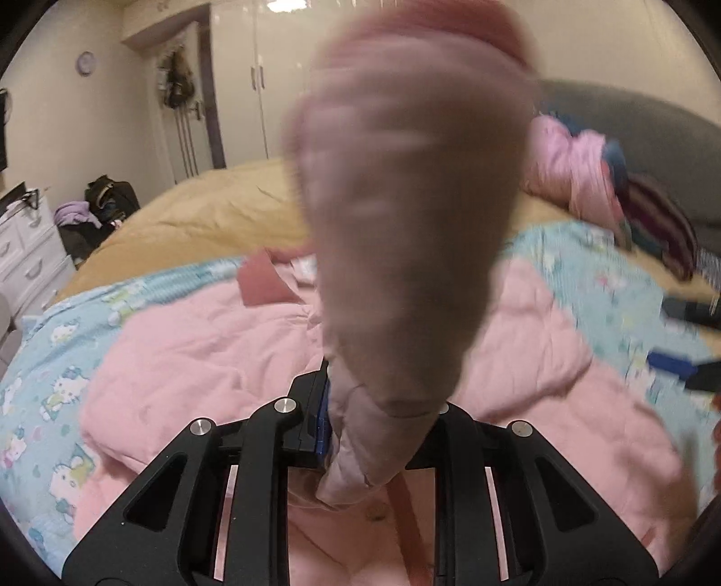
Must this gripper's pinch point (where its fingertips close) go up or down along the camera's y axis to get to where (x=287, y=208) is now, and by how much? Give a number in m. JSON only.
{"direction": "up", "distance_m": 0.230}

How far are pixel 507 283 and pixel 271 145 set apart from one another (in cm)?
245.2

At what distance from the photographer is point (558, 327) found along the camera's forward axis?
0.744ft

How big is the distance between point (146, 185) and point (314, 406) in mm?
3202

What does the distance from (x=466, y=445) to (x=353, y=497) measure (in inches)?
1.67

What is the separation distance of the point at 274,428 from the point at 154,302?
15.77 inches

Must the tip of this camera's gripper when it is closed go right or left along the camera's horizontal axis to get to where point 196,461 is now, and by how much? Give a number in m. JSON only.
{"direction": "left", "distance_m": 0.041}

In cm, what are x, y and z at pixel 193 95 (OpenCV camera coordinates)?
(-160.8, -184.0, 182.8)

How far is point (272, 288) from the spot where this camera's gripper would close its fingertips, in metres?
0.219

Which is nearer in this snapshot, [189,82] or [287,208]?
[287,208]

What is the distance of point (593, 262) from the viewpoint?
0.402 metres

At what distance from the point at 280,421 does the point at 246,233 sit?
538 mm

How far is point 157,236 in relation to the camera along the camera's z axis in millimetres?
598

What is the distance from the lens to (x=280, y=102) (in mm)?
1944

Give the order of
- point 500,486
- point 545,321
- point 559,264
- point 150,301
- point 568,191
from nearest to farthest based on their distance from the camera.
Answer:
point 500,486 < point 545,321 < point 150,301 < point 559,264 < point 568,191

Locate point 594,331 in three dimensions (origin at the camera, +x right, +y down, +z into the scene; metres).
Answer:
(0.311, 0.059, 0.267)

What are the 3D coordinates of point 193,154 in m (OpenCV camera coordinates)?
(-1.751, -1.386, 2.284)

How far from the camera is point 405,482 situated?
15.1 centimetres

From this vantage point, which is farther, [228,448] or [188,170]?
[188,170]

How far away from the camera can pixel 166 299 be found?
1.138 feet

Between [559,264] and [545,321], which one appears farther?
[559,264]

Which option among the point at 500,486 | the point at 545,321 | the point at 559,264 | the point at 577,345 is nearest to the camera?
the point at 500,486

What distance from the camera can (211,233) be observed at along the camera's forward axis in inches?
22.13

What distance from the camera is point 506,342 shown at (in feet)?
0.662

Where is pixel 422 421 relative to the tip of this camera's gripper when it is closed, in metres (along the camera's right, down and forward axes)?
(0.015, -0.004, -0.073)

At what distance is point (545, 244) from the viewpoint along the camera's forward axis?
1.502 feet

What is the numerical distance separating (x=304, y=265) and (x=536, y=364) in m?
0.306
